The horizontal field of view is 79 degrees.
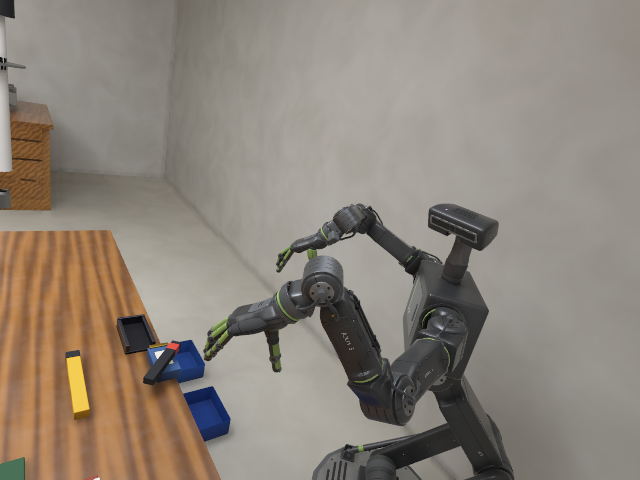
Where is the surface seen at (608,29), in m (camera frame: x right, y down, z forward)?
(1.032, -0.753, 1.395)

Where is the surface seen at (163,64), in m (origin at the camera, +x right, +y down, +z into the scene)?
(-2.155, -2.417, 5.372)

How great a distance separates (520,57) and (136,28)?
16.636 ft

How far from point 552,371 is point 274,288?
2.23 m

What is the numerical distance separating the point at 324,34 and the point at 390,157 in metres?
1.12

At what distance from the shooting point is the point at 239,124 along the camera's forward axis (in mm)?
3822

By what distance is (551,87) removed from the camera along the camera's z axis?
1551mm

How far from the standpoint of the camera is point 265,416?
2.07 m

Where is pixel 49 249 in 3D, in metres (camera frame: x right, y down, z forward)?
(-1.052, 0.037, 1.517)

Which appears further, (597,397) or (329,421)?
(329,421)

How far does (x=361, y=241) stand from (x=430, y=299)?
1418 mm

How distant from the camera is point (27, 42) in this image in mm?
4508

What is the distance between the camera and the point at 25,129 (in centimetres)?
356.8

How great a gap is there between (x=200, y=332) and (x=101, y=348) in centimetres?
159.5

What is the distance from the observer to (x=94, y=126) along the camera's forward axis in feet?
17.07

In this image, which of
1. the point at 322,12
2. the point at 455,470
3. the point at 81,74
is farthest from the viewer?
the point at 81,74

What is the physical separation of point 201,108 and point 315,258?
4533mm

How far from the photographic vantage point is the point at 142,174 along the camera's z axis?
5.78 m

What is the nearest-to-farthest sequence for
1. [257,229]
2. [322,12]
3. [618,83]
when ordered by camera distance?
[618,83]
[322,12]
[257,229]

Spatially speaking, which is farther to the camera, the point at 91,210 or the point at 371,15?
the point at 91,210

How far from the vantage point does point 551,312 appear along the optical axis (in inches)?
62.00

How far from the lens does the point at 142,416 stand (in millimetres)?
899

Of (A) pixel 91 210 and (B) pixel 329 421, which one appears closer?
(B) pixel 329 421
